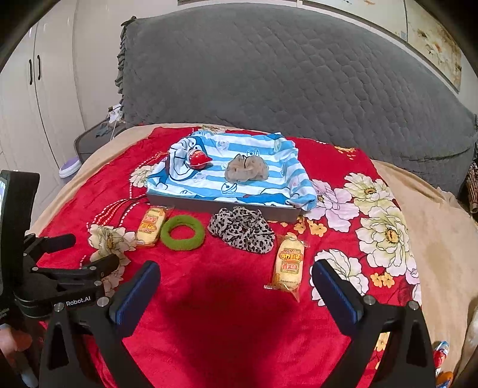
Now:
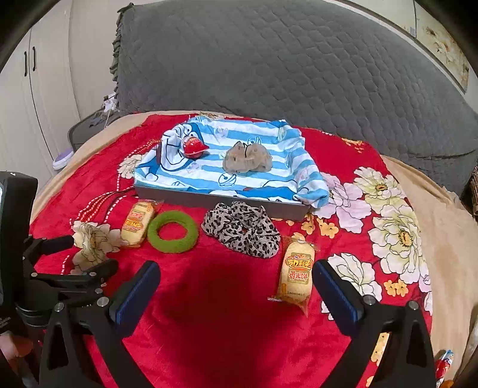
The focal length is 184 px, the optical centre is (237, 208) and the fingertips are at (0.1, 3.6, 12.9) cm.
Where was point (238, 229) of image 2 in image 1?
[239, 229]
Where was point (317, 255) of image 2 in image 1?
[307, 250]
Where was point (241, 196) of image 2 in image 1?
[241, 202]
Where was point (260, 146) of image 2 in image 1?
[258, 157]
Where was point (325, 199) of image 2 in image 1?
[313, 203]
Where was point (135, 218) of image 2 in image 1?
[149, 221]
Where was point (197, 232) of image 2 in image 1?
[204, 233]
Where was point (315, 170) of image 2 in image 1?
[305, 178]
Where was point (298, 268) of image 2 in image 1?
[290, 261]
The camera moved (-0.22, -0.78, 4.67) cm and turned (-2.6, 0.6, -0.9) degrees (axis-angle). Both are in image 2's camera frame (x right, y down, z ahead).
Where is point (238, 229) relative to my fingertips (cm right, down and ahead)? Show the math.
Same point in image 1: (239, 229)
Lens distortion: small
Without the rotation = (239, 229) rotated by (2.6, -0.6, 0.9) degrees = (237, 221)
Shift in y = 221 - 229 = -8 px, too small to triangulate
Estimated depth ≈ 23.1 cm
Right of the camera = (x - centre x) × depth / focal length = (238 - 237) × 23.1 / 184 = 0.1 cm
Down from the camera = (y - centre y) × depth / focal length = (229 - 208) × 23.1 / 184 = 2.6 cm
Offset = (right, down, depth) - fingertips = (0.1, 2.6, 23.1) - (0.1, 3.6, 12.9) = (0.0, -1.0, 10.2) cm
Between the fingers? no
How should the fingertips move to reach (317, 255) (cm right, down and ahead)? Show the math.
Same point in image 1: (307, 250)
Lens distortion: too large to triangulate
Estimated depth ≈ 23.3 cm
Right of the camera ≈ 11.2 cm
Down from the camera ≈ 6.5 cm
Offset = (right, down, depth) - fingertips = (11.2, 6.5, 23.3) - (0.1, 3.6, 12.9) = (11.1, 2.9, 10.4) cm
Between the fingers? no
